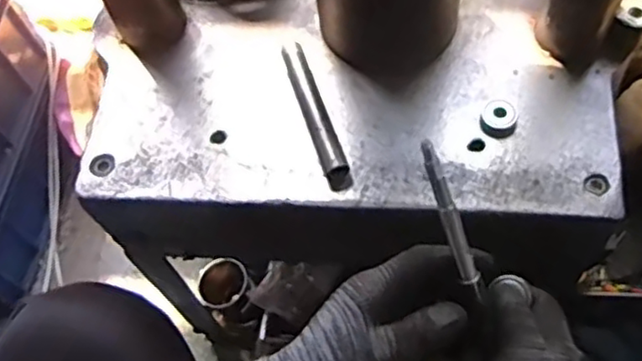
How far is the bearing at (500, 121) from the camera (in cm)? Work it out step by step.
Edges: (498, 99), (498, 139)
Physical size ~ 3.4 cm
Apparent size = 139 - 99 = 40 px
Focal length ~ 650 px
Distance from the camera = focal length * physical size / apparent size = 650 * 3.4 / 40 = 55.2 cm
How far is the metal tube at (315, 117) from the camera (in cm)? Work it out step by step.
Edges: (286, 47), (335, 175)
Physical size ~ 12.0 cm
Apparent size = sqrt((335 - 286)**2 + (175 - 47)**2) = 137 px
Distance from the camera = focal length * physical size / apparent size = 650 * 12.0 / 137 = 56.9 cm
